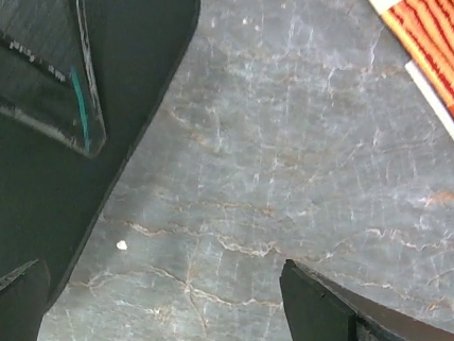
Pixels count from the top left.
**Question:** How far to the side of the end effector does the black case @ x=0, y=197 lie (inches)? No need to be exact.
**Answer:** 3 inches left

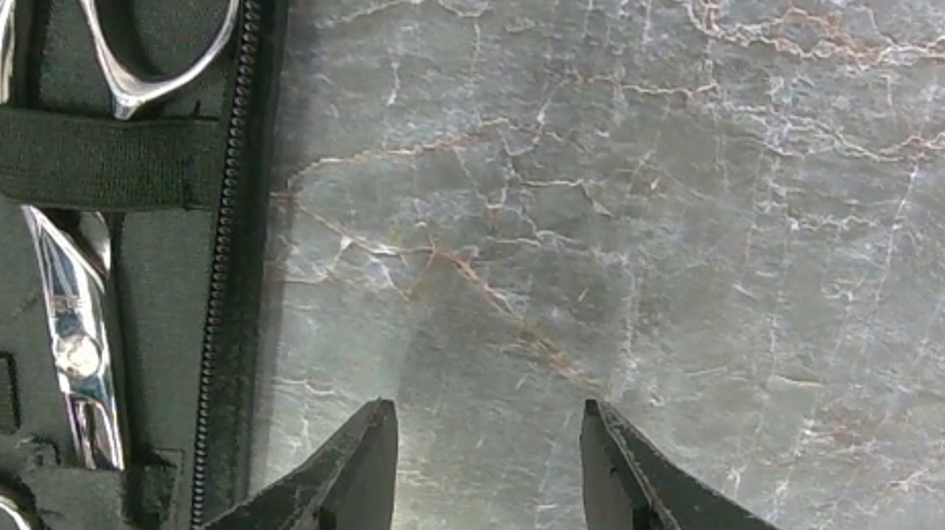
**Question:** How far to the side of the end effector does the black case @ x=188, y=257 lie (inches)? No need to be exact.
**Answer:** 2 inches left

